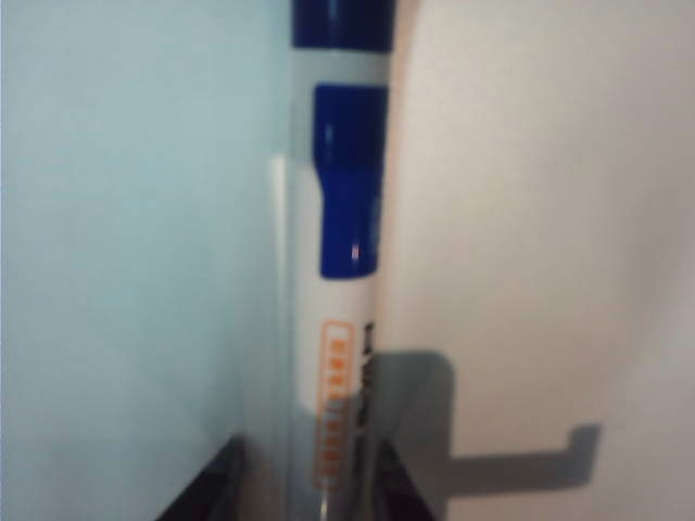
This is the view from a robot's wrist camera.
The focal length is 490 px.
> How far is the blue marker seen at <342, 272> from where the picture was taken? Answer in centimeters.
Around 7.9 centimeters
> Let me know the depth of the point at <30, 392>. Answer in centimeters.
Around 9.9 centimeters
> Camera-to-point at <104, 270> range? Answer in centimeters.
Around 9.1 centimeters
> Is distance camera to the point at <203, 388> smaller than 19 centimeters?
Yes
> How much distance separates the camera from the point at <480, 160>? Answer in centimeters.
Around 9.0 centimeters
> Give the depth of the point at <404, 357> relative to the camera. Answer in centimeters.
Around 10.3 centimeters
